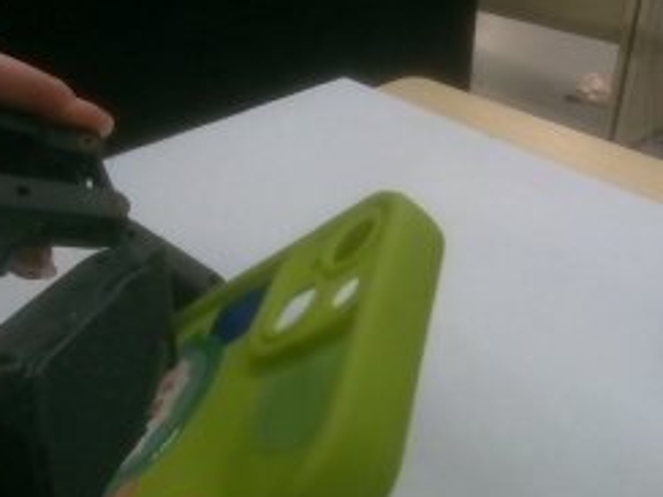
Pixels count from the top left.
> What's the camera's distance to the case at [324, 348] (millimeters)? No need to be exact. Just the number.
98
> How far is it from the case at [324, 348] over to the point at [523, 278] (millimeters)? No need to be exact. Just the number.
260
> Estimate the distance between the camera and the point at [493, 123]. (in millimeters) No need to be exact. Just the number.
537
